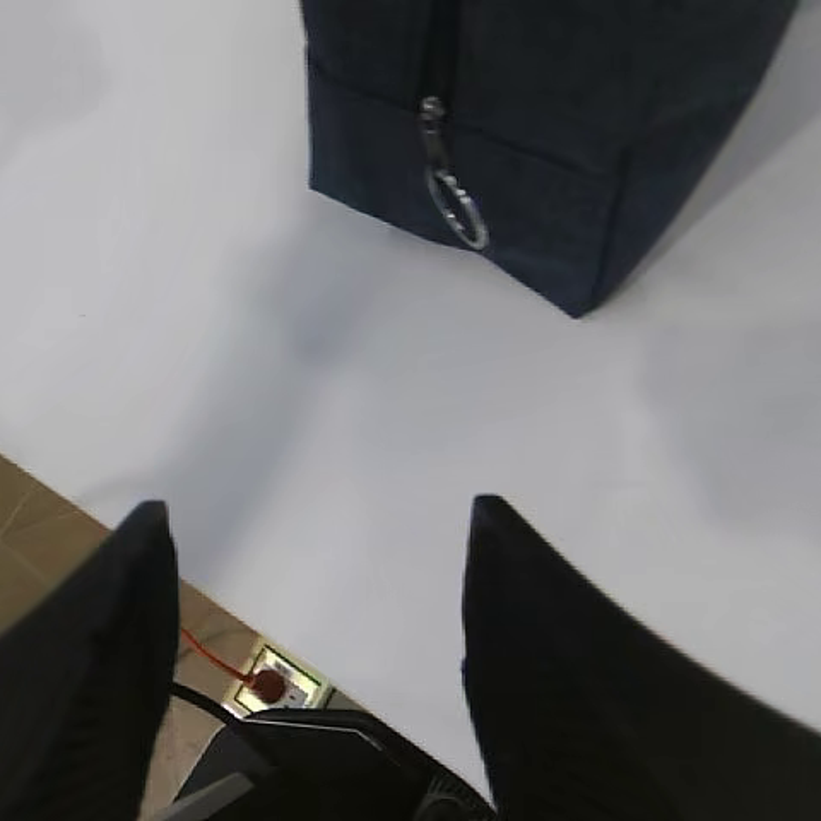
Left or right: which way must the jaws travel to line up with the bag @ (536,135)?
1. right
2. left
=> 1
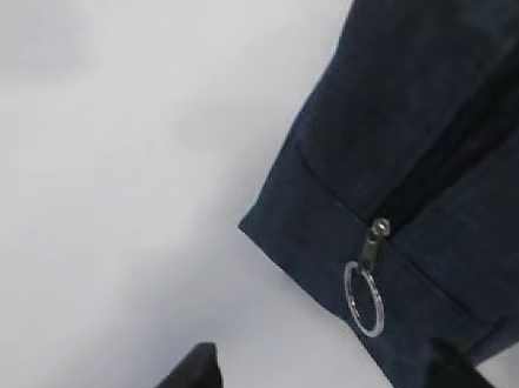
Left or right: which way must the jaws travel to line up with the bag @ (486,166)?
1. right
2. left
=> 1
